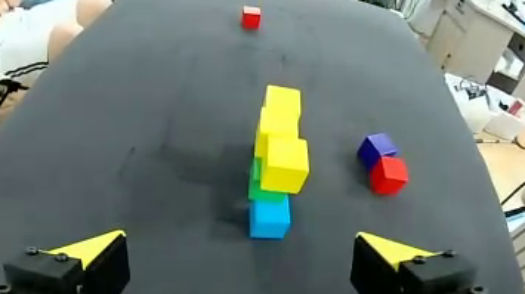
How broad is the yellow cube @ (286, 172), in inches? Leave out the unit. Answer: 1.3
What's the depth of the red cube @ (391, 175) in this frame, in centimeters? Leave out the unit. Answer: 30.1
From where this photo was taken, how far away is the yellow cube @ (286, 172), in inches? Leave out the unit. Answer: 8.6
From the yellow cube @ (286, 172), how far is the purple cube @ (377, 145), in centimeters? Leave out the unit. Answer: 16.6
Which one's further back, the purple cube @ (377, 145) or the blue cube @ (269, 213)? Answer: purple cube
